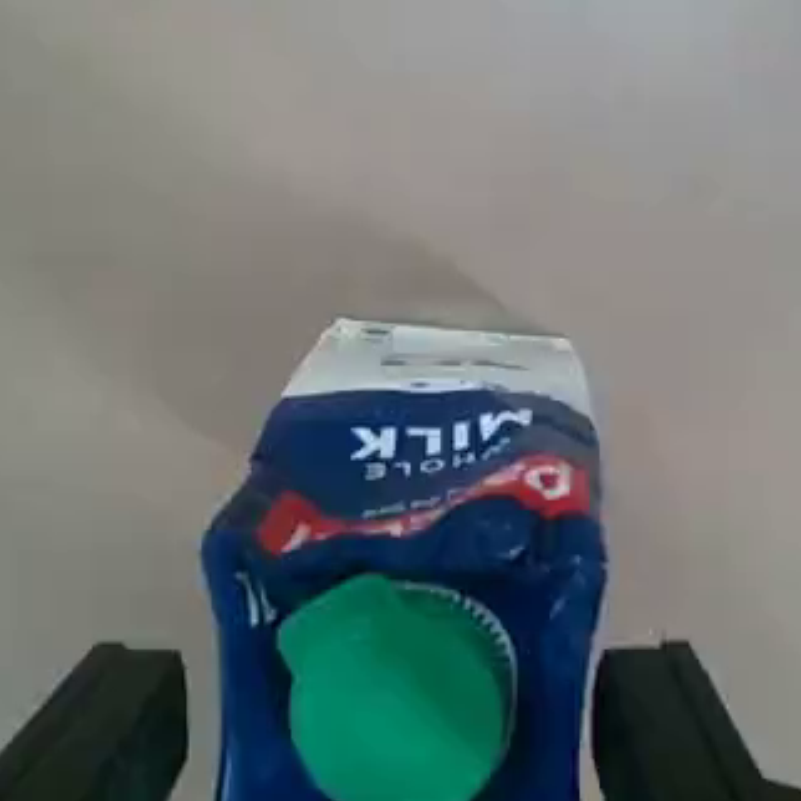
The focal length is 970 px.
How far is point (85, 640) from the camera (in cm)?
35.1
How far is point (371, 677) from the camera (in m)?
0.132
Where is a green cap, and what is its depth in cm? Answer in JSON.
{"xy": [404, 667], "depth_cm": 13.2}
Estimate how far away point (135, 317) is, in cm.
31.8
